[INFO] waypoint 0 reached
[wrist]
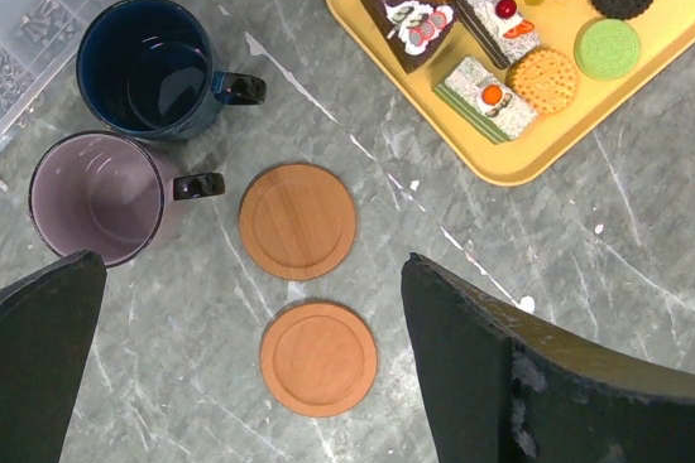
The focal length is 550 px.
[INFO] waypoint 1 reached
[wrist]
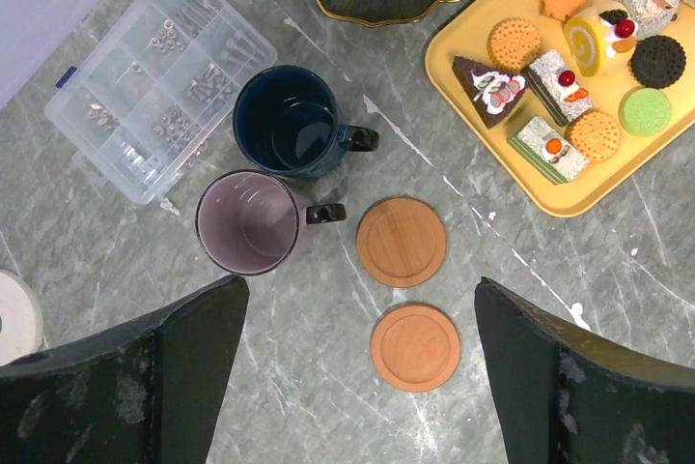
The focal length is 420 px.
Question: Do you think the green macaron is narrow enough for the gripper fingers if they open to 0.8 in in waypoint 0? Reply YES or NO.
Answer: NO

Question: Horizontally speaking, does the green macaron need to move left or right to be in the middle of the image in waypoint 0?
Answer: Left

